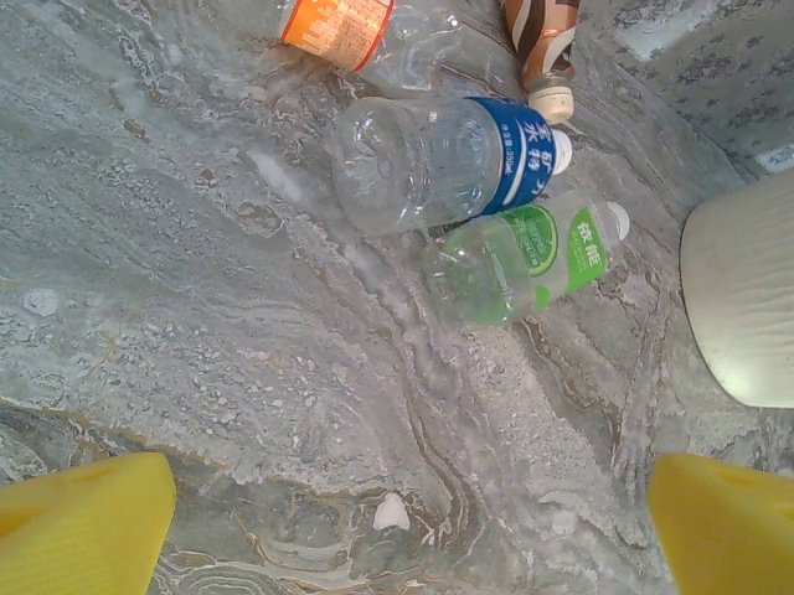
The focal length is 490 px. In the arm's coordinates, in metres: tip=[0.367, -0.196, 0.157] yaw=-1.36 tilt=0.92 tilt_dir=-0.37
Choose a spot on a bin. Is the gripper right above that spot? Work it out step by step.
Bin: at (744, 299)
Spot straight below the gripper: (216, 458)
Gap right in the image ≈ 0.396 m
Gap up in the image ≈ 0.120 m
Image right, in the arm's axes = (cos(yaw), sin(yaw)) = (cos(-1.36), sin(-1.36)) = (0.209, -0.978)
Image up, in the arm's axes = (-sin(yaw), cos(yaw)) = (0.978, 0.209)
Move = gap right * image right + gap up * image up = 0.396 * (0.209, -0.978) + 0.120 * (0.978, 0.209) = (0.200, -0.362) m
New position = tip + move = (0.367, -0.196) + (0.200, -0.362) = (0.567, -0.558) m
Distance to move = sqrt(0.200^2 + (-0.362)^2) = 0.414 m
Lined up (within 0.02 m)? 0.414 >= 0.02, so no
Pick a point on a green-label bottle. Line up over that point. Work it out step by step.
Green-label bottle: at (527, 259)
Spot straight below the gripper: (216, 458)
Gap right in the image ≈ 0.132 m
Gap up in the image ≈ 0.099 m
Image right, in the arm's axes = (cos(yaw), sin(yaw)) = (cos(-1.36), sin(-1.36)) = (0.209, -0.978)
Image up, in the arm's axes = (-sin(yaw), cos(yaw)) = (0.978, 0.209)
Move = gap right * image right + gap up * image up = 0.132 * (0.209, -0.978) + 0.099 * (0.978, 0.209) = (0.124, -0.108) m
New position = tip + move = (0.367, -0.196) + (0.124, -0.108) = (0.491, -0.304) m
Distance to move = sqrt(0.124^2 + (-0.108)^2) = 0.164 m
Already lined up (within 0.02 m)? 0.164 >= 0.02, so no
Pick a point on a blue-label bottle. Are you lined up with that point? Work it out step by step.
Blue-label bottle: at (447, 160)
Spot straight below the gripper: (216, 458)
Gap right in the image ≈ 0.076 m
Gap up in the image ≈ 0.136 m
Image right, in the arm's axes = (cos(yaw), sin(yaw)) = (cos(-1.36), sin(-1.36)) = (0.209, -0.978)
Image up, in the arm's axes = (-sin(yaw), cos(yaw)) = (0.978, 0.209)
Move = gap right * image right + gap up * image up = 0.076 * (0.209, -0.978) + 0.136 * (0.978, 0.209) = (0.149, -0.046) m
New position = tip + move = (0.367, -0.196) + (0.149, -0.046) = (0.516, -0.242) m
Distance to move = sqrt(0.149^2 + (-0.046)^2) = 0.156 m
Lined up (within 0.02 m)? 0.156 >= 0.02, so no
